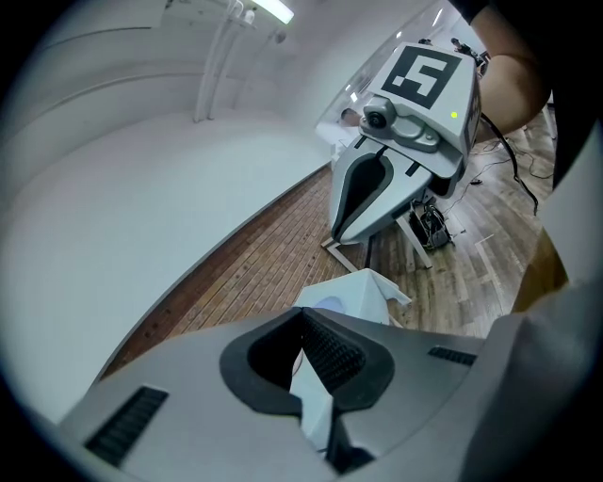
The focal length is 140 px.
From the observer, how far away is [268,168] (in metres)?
1.460

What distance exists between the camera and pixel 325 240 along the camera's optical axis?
4.978 feet

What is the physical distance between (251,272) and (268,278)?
0.141 m

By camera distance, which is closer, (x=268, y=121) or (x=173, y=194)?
(x=173, y=194)

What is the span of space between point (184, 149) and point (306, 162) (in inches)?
62.87

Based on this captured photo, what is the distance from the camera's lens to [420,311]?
93.6cm

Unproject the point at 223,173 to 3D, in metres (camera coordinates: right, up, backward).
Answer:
(-0.683, 0.568, -1.111)

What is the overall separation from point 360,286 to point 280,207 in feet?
3.744

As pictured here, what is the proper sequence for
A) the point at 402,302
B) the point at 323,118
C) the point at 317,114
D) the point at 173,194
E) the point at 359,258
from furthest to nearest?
the point at 323,118
the point at 317,114
the point at 359,258
the point at 173,194
the point at 402,302

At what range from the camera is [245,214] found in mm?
1064

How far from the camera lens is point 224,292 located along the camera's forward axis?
2.821ft

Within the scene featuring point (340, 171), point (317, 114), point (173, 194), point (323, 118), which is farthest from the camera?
point (323, 118)

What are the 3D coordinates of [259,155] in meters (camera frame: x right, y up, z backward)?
(-0.478, 0.950, -1.483)

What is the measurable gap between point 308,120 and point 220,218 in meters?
2.897

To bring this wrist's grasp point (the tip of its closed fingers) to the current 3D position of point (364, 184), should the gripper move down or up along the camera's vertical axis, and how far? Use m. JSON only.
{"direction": "up", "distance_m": 0.114}

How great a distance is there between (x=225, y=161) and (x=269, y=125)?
4.620 feet

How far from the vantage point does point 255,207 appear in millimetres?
1145

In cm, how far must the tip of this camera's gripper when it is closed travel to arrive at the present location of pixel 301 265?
121.4

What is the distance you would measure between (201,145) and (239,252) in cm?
116.1

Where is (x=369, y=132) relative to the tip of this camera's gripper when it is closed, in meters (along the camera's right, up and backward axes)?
(0.059, 0.155, -0.001)

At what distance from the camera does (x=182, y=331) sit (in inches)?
23.91

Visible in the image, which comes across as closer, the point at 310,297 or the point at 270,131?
the point at 310,297

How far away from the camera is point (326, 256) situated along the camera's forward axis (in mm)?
1541

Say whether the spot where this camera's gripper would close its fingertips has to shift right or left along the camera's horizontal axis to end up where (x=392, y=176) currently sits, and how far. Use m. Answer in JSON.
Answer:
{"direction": "right", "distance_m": 0.069}

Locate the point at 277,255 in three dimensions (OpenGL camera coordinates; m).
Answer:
(-0.203, -0.158, -1.217)

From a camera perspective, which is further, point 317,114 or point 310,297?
point 317,114

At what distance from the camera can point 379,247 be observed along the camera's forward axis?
2.074 m
